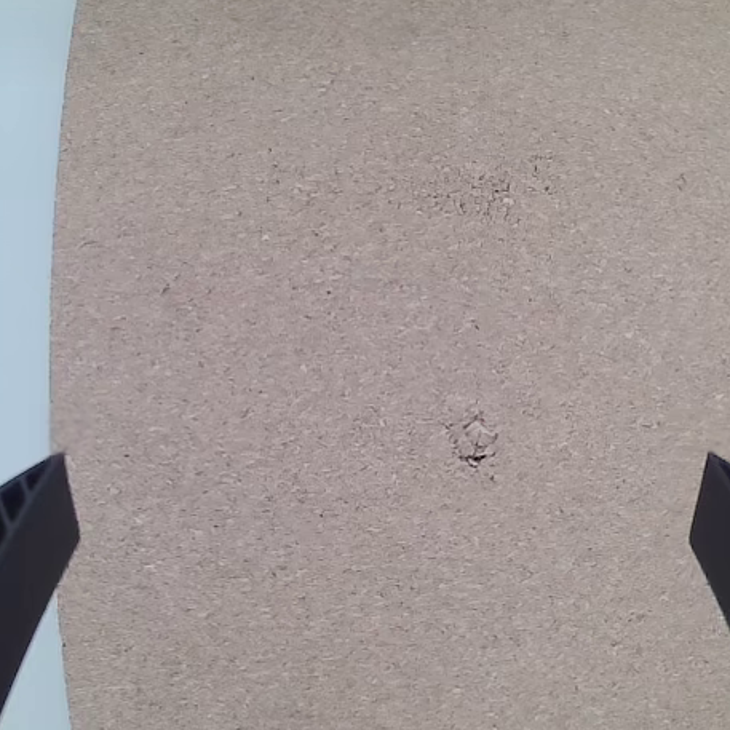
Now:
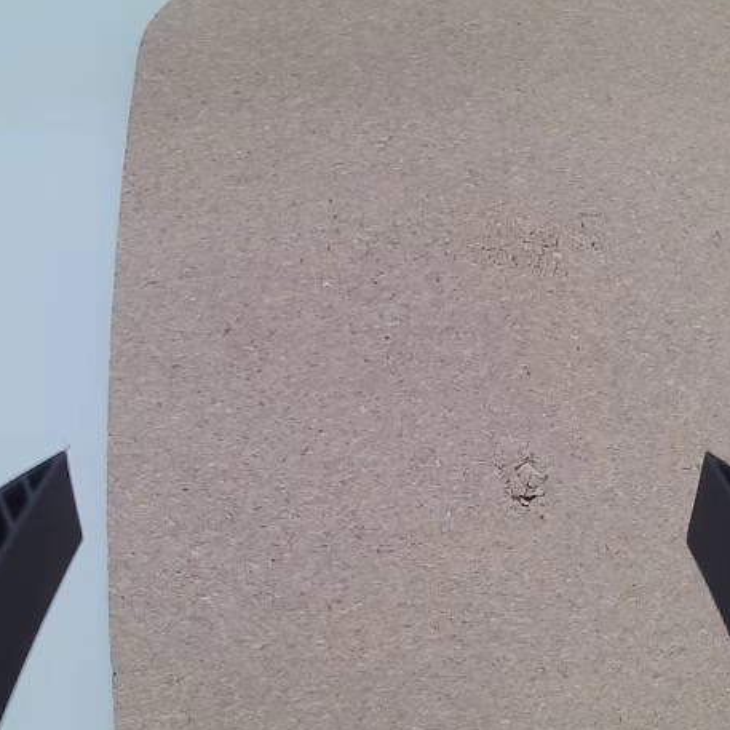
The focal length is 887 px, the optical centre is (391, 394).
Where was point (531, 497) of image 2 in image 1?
[480, 457]
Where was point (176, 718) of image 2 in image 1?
[126, 688]
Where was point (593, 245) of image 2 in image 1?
[547, 189]
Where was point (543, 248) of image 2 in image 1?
[494, 193]
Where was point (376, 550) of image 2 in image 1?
[319, 514]
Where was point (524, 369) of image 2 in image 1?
[472, 323]
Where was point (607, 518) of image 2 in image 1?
[561, 479]
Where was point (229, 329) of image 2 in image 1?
[167, 288]
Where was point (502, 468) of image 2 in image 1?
[450, 428]
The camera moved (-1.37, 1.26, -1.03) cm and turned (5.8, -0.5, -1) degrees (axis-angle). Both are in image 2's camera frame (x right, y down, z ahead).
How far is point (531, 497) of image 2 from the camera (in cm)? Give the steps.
Same point in image 1: (480, 457)
Lens distortion: small
With the camera's turn undone = (480, 457) rotated by (-5.8, 0.5, 1) degrees = (487, 550)
Shift in y = 550 − 497 = 53 px
Pixels from centre = 550 − 394 = 156 px
Depth = (focal length × move down − pixels from centre × move ahead) / shift = (887 × 1.26 − 156 × (-1.03)) / 53 = (1117.62 − (-160.68)) / 53 = 1278.3 / 53 = 24.1 cm
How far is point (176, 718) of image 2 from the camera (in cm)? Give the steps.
Same point in image 1: (126, 688)
Lens distortion: too large to triangulate
Depth ≈ 23.1 cm
